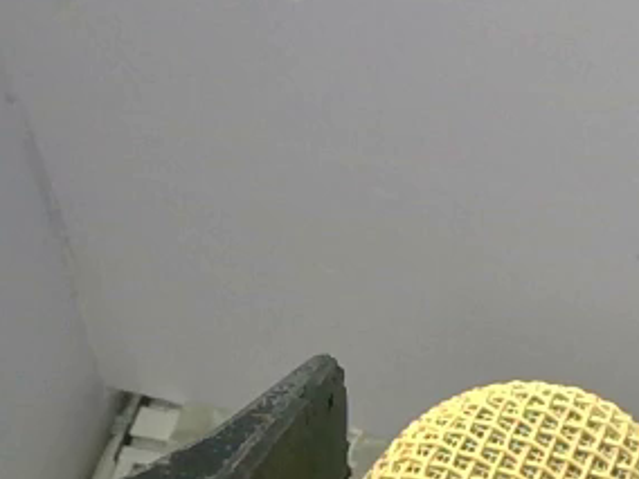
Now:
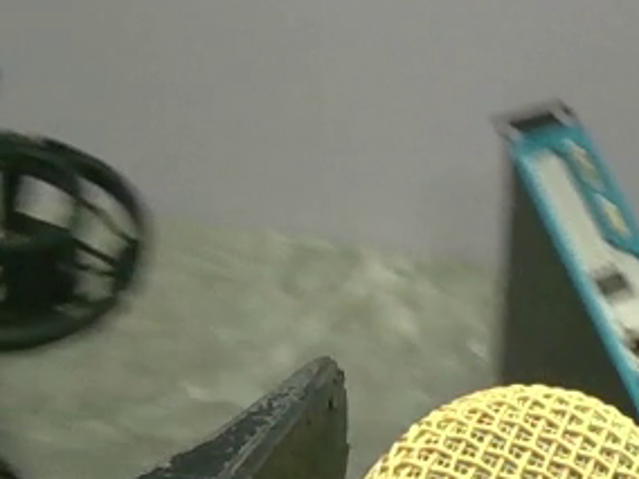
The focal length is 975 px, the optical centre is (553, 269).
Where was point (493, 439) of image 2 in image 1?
moved
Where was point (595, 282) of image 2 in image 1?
out of view
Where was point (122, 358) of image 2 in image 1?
out of view
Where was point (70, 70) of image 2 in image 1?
[468, 332]
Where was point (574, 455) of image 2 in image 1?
moved
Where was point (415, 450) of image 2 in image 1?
moved
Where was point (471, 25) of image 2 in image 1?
out of view
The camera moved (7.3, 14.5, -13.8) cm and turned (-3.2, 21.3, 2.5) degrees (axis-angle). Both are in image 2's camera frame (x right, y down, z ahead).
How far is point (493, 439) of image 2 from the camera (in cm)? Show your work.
In image 1: it moved, so can't triangulate
Depth ~ 12.1 cm
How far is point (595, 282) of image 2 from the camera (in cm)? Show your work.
In image 1: out of view, so can't triangulate
Depth ~ 48.8 cm
